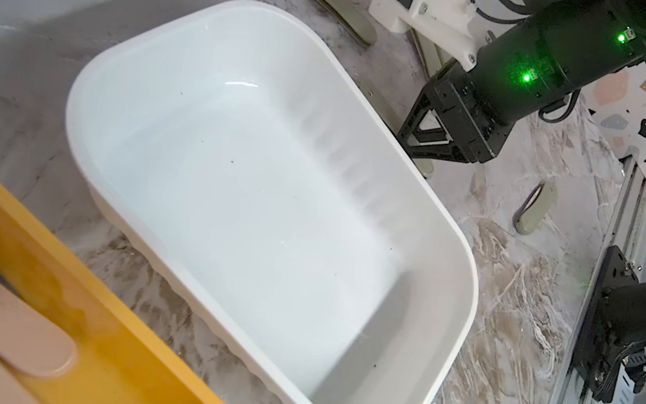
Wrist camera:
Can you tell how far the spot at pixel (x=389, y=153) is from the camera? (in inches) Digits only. 11.8
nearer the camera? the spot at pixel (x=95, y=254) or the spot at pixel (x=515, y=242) spot at pixel (x=95, y=254)
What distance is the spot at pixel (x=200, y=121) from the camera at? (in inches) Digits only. 12.0
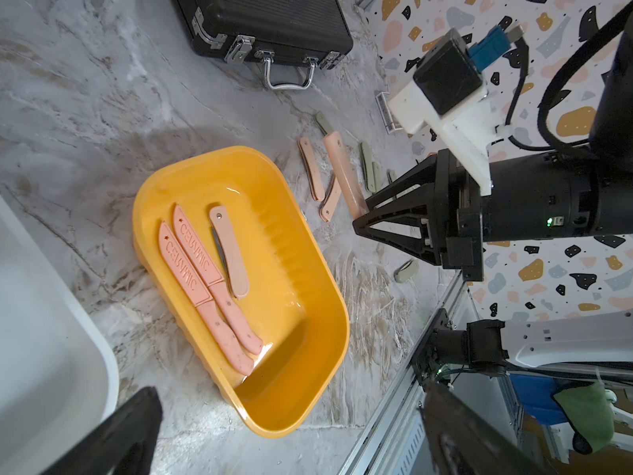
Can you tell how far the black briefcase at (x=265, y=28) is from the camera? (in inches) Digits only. 12.9
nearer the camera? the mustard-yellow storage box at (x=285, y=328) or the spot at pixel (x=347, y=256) mustard-yellow storage box at (x=285, y=328)
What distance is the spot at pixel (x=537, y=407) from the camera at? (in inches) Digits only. 36.1
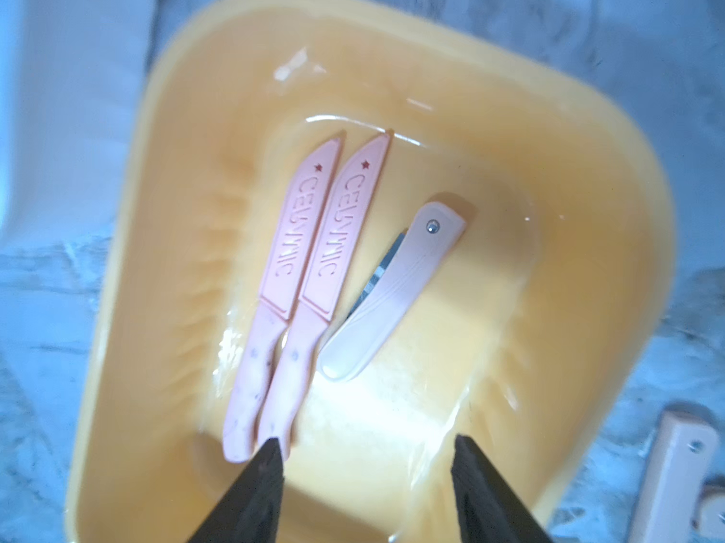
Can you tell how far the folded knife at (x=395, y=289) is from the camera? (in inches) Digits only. 5.9
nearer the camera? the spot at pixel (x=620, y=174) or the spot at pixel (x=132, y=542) spot at pixel (x=620, y=174)
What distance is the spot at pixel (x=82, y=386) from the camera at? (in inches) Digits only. 8.5
